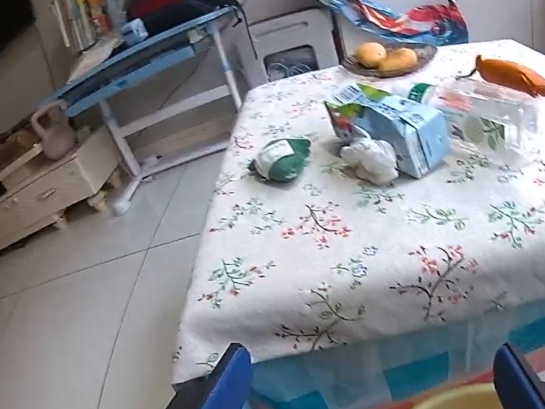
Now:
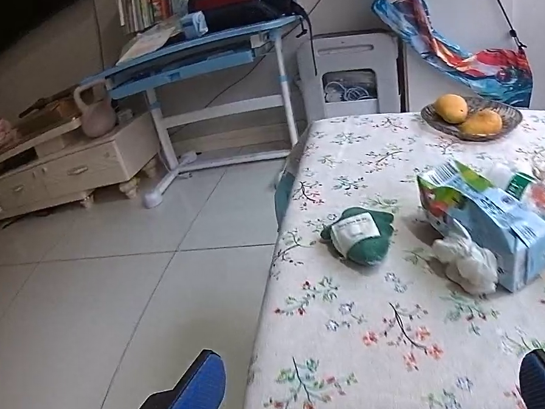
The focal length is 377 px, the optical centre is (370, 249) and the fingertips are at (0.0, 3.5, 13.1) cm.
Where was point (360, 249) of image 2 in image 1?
[278, 167]
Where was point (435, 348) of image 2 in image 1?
[345, 229]
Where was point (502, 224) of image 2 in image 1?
[394, 117]
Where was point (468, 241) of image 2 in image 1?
[367, 139]
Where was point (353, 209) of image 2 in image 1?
[273, 141]
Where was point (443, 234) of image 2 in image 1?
[349, 141]
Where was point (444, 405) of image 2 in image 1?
[351, 270]
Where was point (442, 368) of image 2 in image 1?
[350, 242]
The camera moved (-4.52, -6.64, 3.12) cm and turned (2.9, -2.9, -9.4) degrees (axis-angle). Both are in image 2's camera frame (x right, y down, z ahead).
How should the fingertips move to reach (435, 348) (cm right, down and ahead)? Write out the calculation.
Same point in image 1: (345, 229)
Lens distortion: small
Without the rotation = (345, 229) rotated by (-2.9, 2.9, 9.4) degrees = (366, 246)
Disparity in y = 246 - 348 = -102 px
Pixels from centre = 246 - 249 = -3 px
Depth = (focal length * move down - pixels from centre * move ahead) / disparity = (377 * (-6.64) - (-3) * 3.12) / (-102) = (-2503.28 - (-9.36)) / (-102) = -2493.92 / (-102) = 24.5 cm
Right of the camera: about 4.4 cm
Down from the camera: about 6.7 cm
From the fingertips = (right, down, depth) - fingertips = (4.4, 6.7, 24.5) - (0.0, 3.5, 13.1) = (4.4, 3.2, 11.4) cm
Would closing now pinch that exact spot? no
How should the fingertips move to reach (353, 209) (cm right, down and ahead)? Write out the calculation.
Same point in image 1: (273, 141)
Lens distortion: too large to triangulate
Estimated depth: about 33.2 cm
Right of the camera = (x - centre x) * depth / focal length = (353 - 370) * 33.2 / 377 = -1.5 cm
Down from the camera = (y - centre y) * depth / focal length = (209 - 249) * 33.2 / 377 = -3.5 cm
From the fingertips = (right, down, depth) - fingertips = (-1.5, -3.5, 33.2) - (0.0, 3.5, 13.1) = (-1.5, -7.0, 20.1) cm
Would closing now pinch that exact spot? no
